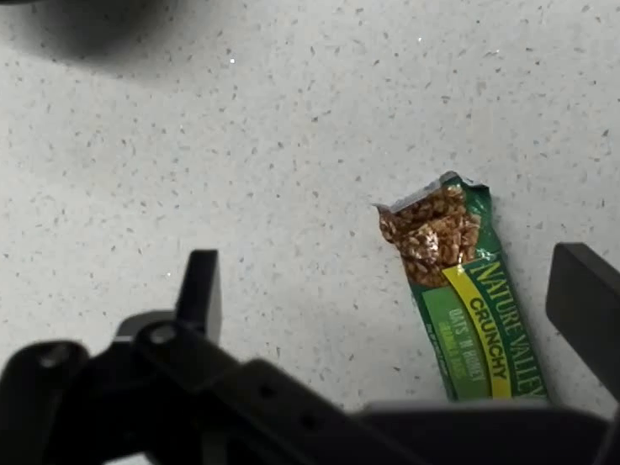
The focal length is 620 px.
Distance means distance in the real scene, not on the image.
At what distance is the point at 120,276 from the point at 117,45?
4.54 inches

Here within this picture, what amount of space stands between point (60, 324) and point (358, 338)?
155mm

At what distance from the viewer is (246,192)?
29.7cm

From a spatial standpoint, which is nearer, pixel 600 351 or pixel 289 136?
pixel 600 351

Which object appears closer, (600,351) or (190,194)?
(600,351)

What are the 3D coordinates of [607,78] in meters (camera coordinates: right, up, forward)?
(0.124, 0.065, 0.265)

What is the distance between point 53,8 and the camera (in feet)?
0.971

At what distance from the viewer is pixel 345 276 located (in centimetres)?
29.3

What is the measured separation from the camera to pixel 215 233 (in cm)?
30.1

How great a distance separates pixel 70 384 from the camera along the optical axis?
0.099 m

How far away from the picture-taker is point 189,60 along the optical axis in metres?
0.291

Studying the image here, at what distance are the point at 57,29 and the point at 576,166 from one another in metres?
0.252

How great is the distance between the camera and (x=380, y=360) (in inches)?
11.63

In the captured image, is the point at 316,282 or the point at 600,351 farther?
the point at 316,282

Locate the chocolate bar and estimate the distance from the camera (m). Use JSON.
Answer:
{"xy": [474, 308], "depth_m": 0.267}

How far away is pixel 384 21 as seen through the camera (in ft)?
0.901

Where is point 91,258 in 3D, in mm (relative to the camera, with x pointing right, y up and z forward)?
(-113, -13, 312)

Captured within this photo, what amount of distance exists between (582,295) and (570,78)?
0.488 ft
